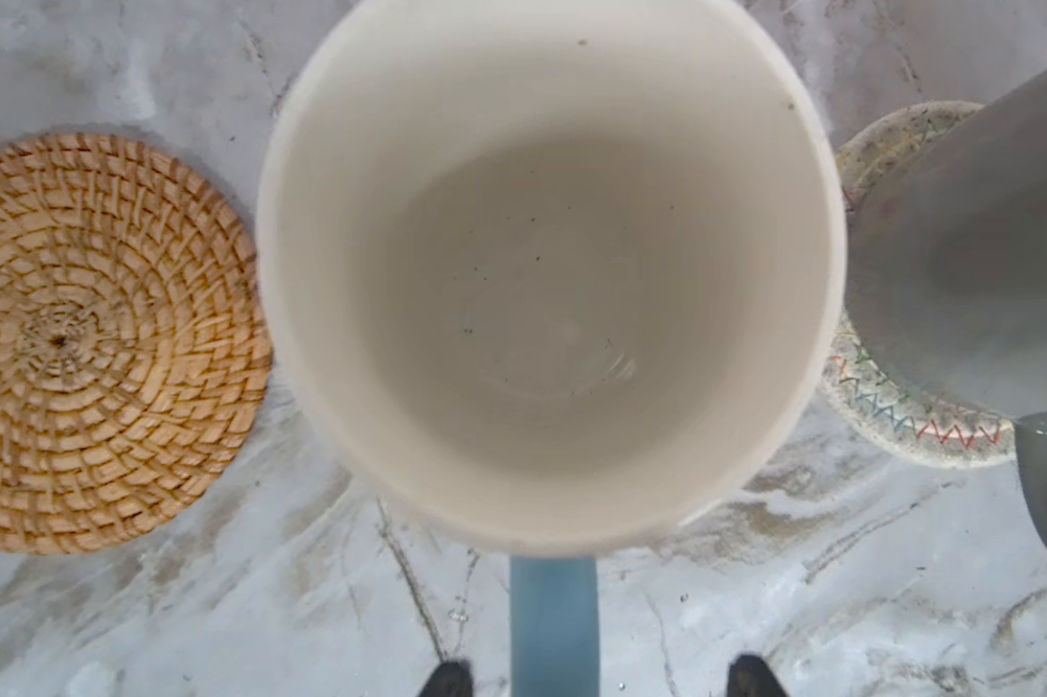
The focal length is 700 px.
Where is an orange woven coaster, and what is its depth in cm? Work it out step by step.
Pixel: (55, 334)
Opposite edges: (22, 142), (92, 549)
Apparent size = √((92 − 22)² + (549 − 142)²) = 413 px
Physical size ≈ 10.7 cm
Distance from the camera = focal length × physical size ÷ apparent size = 700 × 10.7 ÷ 413 = 18.1 cm
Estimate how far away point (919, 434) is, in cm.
21.4
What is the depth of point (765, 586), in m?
0.211
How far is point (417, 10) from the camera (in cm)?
10.4
